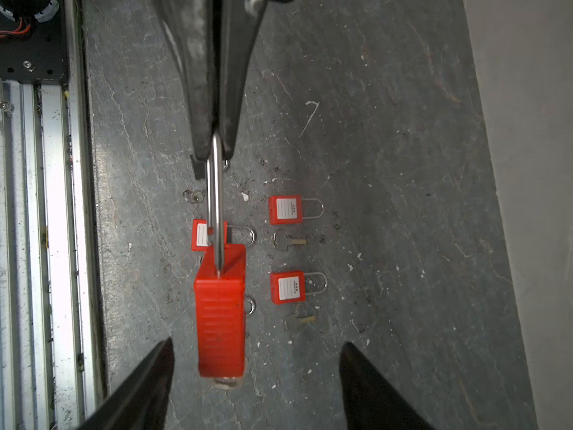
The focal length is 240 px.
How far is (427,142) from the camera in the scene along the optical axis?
48.4 cm

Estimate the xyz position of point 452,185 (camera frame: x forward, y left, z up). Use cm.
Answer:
(49.6, -30.6, 5.2)

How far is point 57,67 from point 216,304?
1.212ft

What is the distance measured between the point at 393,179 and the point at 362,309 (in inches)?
8.39

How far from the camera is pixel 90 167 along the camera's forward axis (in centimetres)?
28.2

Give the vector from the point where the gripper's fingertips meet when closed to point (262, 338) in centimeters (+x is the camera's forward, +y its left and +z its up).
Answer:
(24.7, 2.3, -11.3)

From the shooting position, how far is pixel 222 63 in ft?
0.264

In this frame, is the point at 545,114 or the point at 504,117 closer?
the point at 545,114

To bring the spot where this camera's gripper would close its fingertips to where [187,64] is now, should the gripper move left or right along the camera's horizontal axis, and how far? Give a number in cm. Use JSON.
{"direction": "left", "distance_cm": 1.9}

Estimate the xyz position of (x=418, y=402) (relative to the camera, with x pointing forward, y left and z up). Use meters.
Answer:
(0.426, -0.213, -0.287)

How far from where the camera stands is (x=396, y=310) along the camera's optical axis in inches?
16.79

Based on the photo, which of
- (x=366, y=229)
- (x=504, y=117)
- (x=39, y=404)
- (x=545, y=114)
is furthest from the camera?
(x=504, y=117)

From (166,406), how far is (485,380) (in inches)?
23.78

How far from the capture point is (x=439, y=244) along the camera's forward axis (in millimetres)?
472

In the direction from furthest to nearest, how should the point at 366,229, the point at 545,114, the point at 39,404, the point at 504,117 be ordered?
the point at 504,117 > the point at 545,114 > the point at 366,229 > the point at 39,404

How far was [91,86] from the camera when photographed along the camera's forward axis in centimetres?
28.7

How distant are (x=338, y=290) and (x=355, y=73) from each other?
0.346 meters

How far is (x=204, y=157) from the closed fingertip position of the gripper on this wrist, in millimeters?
74

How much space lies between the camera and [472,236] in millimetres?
502

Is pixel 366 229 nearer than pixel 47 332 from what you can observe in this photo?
No

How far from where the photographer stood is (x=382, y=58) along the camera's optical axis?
465mm

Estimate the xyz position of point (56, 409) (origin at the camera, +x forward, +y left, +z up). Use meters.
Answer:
(0.250, 0.268, -0.213)

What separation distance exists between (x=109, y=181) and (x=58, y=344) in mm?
190

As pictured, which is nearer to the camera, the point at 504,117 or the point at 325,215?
the point at 325,215

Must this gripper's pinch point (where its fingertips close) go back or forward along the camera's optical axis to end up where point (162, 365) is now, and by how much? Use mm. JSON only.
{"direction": "back", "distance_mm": 19}

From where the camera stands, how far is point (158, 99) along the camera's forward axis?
0.316 meters

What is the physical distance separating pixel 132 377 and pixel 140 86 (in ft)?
1.168
